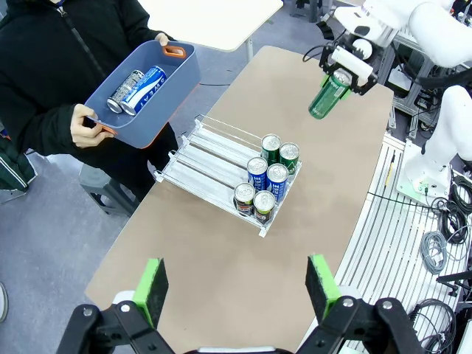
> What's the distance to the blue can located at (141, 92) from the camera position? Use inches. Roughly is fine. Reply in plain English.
I'd estimate 23 inches.
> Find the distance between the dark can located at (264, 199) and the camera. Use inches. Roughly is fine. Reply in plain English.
25 inches, roughly.
